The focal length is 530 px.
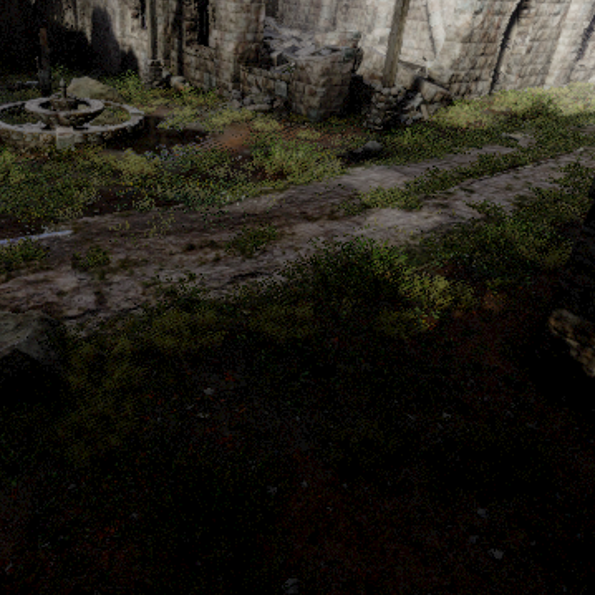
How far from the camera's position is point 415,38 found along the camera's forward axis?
29633 millimetres

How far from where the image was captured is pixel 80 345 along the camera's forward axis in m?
6.44

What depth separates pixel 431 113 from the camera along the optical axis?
18673 mm

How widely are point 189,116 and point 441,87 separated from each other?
9.80m

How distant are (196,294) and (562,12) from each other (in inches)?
929

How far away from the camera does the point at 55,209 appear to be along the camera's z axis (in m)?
9.73

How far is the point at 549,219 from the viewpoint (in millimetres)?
11034

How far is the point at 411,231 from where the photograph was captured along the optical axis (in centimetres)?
978

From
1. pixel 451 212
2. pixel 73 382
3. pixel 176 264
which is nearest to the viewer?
pixel 73 382

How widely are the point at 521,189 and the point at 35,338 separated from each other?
1077 cm

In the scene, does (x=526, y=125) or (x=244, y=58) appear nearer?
(x=526, y=125)

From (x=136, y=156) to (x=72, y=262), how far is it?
487cm

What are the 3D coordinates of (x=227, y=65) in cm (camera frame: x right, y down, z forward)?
(-262, -865, 1925)

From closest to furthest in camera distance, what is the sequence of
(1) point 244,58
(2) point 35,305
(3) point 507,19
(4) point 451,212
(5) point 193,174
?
(2) point 35,305 < (4) point 451,212 < (5) point 193,174 < (1) point 244,58 < (3) point 507,19

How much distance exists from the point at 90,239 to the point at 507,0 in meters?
19.4

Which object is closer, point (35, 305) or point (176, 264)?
point (35, 305)

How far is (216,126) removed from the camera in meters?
15.2

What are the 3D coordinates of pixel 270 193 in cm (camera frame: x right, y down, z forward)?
(-58, -220, 1099)

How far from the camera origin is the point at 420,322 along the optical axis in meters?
7.61

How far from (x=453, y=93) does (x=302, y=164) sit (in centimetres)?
1027

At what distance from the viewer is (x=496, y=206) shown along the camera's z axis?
440 inches

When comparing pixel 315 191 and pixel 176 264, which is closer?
pixel 176 264

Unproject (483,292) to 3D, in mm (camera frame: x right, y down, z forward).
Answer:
(2860, -98, 8563)
